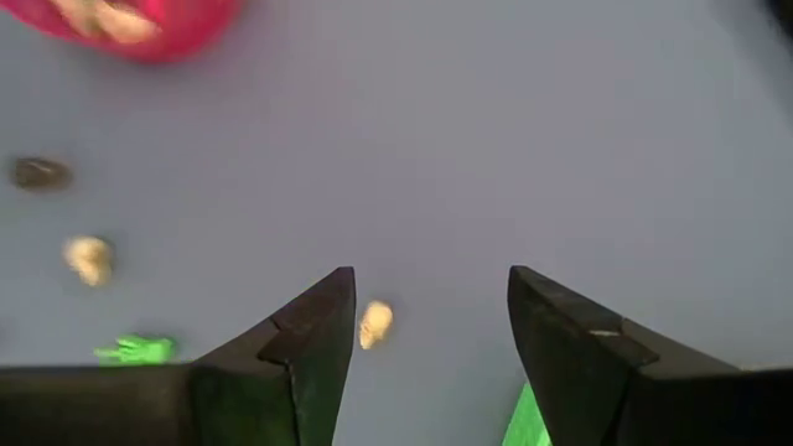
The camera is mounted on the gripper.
The lateral offset of the green basket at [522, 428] from the gripper fingertips is five centimetres to the right.
For pointing at the green basket, the required shift in the wrist image is down.
Depth-wise, along the approach, the green basket lies in front of the fingers by six centimetres.
